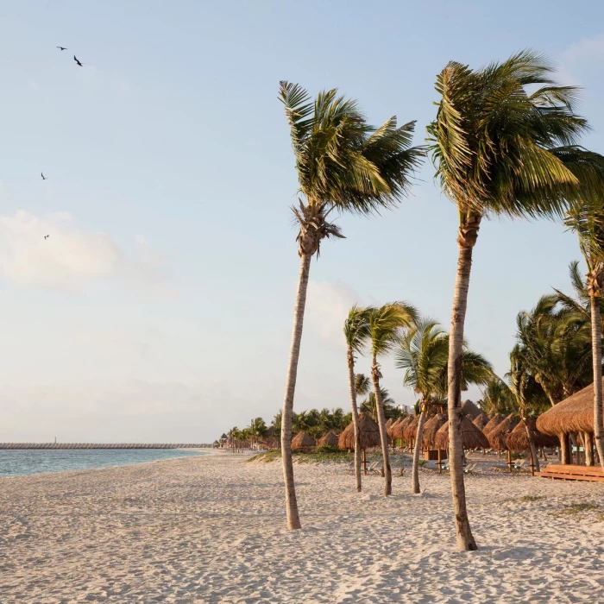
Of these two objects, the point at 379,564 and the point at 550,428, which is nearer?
the point at 379,564

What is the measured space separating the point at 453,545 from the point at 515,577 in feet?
5.69

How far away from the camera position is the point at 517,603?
6.28 metres

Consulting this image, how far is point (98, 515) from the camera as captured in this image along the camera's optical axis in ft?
51.3

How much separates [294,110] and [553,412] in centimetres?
1810

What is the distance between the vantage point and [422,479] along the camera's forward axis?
2452 centimetres

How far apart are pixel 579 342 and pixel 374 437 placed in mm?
12105

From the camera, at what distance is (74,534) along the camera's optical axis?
41.4 feet

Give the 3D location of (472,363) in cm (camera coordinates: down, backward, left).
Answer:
(199, -1941, -549)

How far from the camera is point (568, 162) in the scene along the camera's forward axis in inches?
336

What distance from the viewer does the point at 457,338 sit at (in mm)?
8516

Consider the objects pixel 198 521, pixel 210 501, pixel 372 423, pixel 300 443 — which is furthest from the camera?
pixel 300 443

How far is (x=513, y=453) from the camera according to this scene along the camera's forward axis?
150 feet

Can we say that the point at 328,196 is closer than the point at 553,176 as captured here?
No

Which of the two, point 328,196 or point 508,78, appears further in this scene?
point 328,196

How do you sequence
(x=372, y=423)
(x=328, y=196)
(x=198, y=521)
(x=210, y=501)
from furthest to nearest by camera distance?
1. (x=372, y=423)
2. (x=210, y=501)
3. (x=198, y=521)
4. (x=328, y=196)

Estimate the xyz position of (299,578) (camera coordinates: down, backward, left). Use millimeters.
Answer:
(3550, -7734, 28)

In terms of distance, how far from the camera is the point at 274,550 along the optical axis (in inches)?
381

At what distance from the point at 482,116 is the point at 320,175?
337cm

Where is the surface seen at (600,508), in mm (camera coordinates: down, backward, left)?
(4116, -12000, -5955)

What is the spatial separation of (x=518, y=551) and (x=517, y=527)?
2.01 meters

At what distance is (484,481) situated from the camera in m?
23.6

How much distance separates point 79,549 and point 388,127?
956 centimetres
